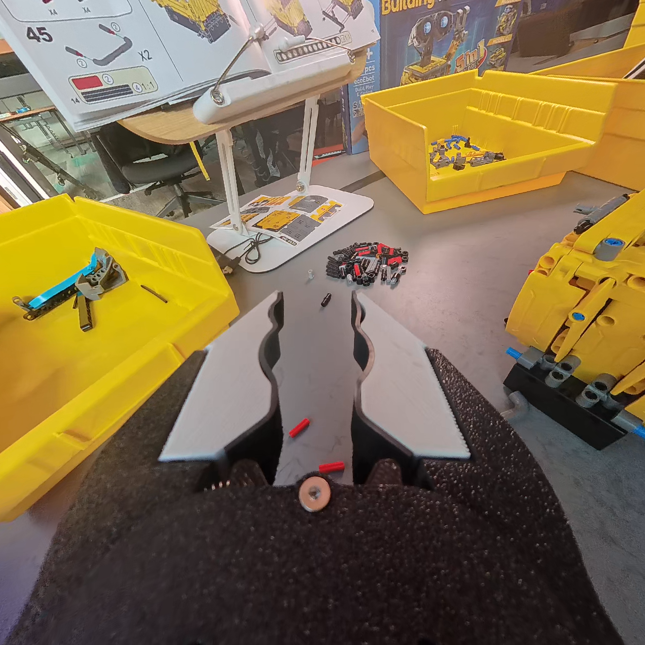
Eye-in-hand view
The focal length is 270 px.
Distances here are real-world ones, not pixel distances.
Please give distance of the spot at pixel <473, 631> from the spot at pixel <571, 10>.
1256 millimetres

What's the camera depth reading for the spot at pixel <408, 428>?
69 millimetres

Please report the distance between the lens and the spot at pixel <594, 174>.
359 millimetres

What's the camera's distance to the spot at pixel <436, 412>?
73 millimetres

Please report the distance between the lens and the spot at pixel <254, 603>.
40 millimetres

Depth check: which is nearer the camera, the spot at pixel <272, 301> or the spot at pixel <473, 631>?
the spot at pixel <473, 631>

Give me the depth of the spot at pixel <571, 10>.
706 millimetres

